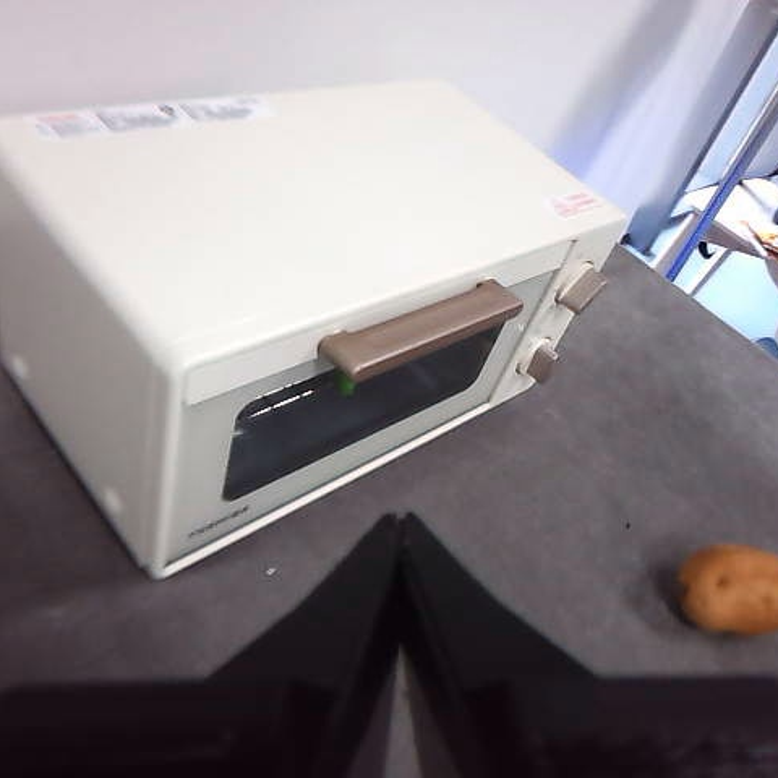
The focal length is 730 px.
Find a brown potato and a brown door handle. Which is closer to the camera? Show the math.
Brown potato: at (739, 590), depth: about 51.4 cm
Brown door handle: at (365, 352), depth: about 36.8 cm
Compare the depths: 36.8 < 51.4
Closer: brown door handle
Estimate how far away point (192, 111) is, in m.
0.46
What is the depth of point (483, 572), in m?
0.53
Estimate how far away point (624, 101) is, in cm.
124.2
